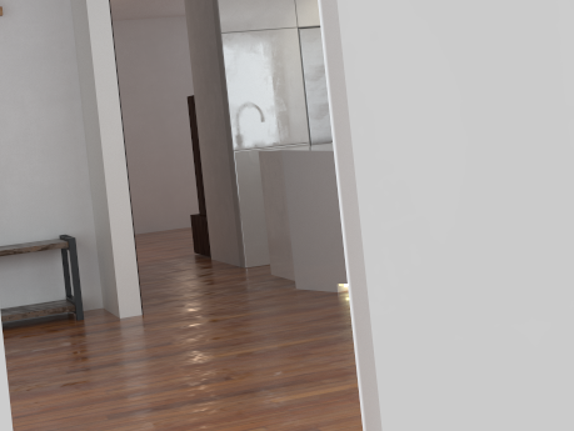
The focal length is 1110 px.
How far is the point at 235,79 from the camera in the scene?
335 inches

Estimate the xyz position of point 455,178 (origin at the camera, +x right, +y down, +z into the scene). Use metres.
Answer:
(0.37, -0.08, 2.48)

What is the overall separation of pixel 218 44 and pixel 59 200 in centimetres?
211

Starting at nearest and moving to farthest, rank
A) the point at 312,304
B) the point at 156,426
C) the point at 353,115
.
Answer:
the point at 353,115 → the point at 156,426 → the point at 312,304

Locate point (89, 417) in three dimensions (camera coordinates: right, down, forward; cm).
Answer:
(-76, 78, 433)

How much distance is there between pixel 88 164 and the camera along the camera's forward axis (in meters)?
7.16

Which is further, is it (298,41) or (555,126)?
(298,41)

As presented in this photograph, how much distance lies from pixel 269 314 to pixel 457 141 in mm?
3948

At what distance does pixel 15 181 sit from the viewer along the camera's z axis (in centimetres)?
701

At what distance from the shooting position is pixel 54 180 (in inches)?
279

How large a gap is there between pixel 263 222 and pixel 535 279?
6112 mm

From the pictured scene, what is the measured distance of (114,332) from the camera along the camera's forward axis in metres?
6.23

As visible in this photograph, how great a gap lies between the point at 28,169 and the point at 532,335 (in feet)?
16.5

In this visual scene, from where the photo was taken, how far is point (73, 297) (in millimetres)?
7020

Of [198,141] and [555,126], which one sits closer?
[555,126]

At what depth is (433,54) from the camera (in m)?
2.45

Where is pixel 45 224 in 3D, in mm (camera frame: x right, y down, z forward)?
(-1548, 55, 7087)

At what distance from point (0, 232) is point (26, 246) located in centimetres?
35

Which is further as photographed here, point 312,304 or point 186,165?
point 186,165

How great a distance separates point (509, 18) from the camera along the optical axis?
2513mm

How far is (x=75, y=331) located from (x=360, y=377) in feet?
13.6

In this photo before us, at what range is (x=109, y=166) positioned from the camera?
6.67 meters

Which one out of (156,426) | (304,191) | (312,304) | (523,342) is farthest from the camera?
(304,191)
